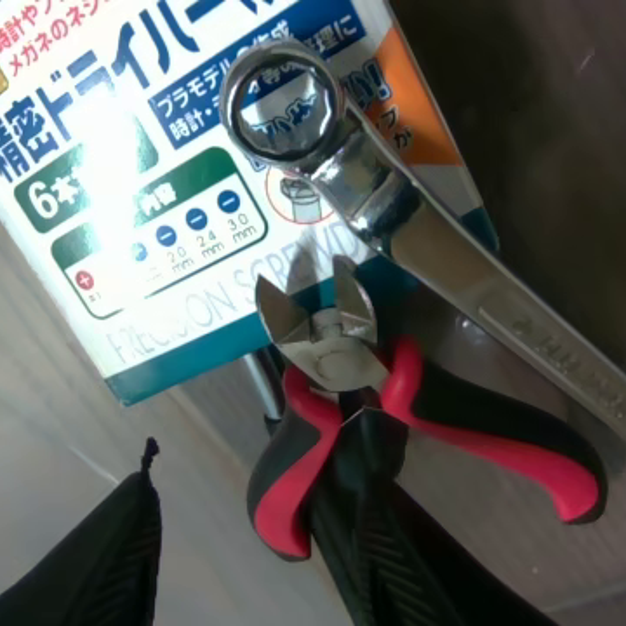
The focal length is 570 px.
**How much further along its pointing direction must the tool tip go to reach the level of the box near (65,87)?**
approximately 2.2 centimeters

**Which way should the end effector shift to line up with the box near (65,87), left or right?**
left

